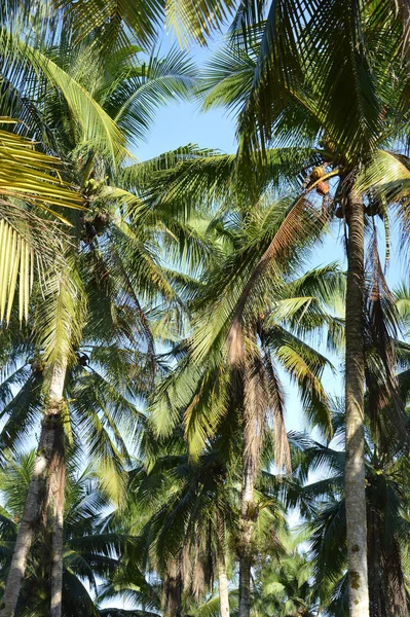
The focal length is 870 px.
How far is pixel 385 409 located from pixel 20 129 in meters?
5.67

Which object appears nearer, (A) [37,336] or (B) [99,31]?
(B) [99,31]

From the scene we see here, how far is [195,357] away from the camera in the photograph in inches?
481

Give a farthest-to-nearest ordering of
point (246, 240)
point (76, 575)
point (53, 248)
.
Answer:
point (76, 575), point (246, 240), point (53, 248)

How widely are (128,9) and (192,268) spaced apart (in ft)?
32.0

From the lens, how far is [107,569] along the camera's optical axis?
25766 mm

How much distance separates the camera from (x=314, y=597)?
86.5 ft

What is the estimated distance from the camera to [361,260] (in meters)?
11.0

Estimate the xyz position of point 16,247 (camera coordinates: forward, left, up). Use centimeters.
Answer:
(335, 72, 24)

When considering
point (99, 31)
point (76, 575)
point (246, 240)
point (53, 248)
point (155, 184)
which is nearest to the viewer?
point (53, 248)

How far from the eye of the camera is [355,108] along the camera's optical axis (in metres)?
8.38

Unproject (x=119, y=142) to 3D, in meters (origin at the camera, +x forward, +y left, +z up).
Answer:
(11.80, 1.16, 2.25)

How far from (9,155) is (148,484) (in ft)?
67.0

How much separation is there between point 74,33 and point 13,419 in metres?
13.7

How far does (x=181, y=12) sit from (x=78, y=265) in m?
8.35

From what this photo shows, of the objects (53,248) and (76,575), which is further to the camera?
(76,575)

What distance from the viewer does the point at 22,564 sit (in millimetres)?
14492

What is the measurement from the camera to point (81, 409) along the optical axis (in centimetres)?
1889

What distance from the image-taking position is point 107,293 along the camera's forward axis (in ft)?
49.3

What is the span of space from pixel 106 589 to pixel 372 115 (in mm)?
27193

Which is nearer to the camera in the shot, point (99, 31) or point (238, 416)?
point (99, 31)

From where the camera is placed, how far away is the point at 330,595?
2319 centimetres

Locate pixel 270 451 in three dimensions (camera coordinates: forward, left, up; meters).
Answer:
(21.23, -1.60, -3.50)
